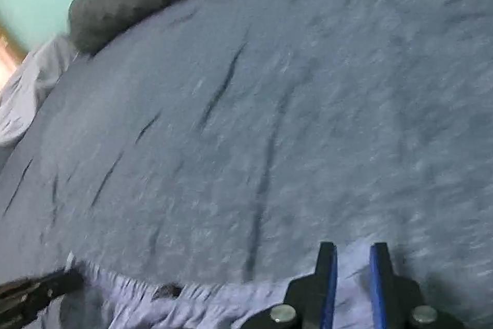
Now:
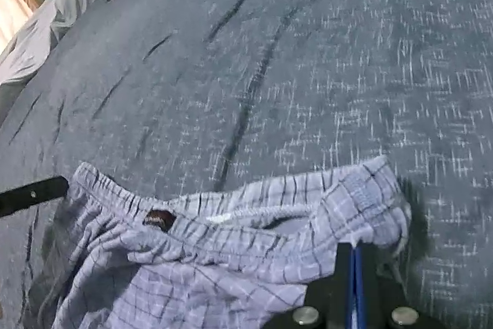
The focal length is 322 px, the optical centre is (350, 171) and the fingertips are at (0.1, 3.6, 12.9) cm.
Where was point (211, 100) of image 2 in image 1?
[218, 201]
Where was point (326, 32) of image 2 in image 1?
[326, 123]
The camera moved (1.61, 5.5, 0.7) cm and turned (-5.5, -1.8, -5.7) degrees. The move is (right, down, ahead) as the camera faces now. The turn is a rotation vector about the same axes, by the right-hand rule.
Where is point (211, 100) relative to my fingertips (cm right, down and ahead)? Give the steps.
In image 1: (218, 201)
Lens distortion: too large to triangulate
Depth ≈ 27.7 cm
Right of the camera ≈ -13.1 cm
Down from the camera ≈ -6.6 cm
From the fingertips = (right, down, depth) - fingertips = (-13.1, -6.6, 27.7) - (0.1, 3.6, 12.9) = (-13.2, -10.2, 14.8) cm
Is that point where the fingertips would close? no
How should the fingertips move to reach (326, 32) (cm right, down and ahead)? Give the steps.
In image 1: (326, 123)
Lens distortion: too large to triangulate
Depth ≈ 28.6 cm
Right of the camera ≈ -2.4 cm
Down from the camera ≈ -13.2 cm
From the fingertips = (right, down, depth) - fingertips = (-2.4, -13.2, 28.6) - (0.1, 3.6, 12.9) = (-2.5, -16.8, 15.7) cm
Is that point where the fingertips would close? no
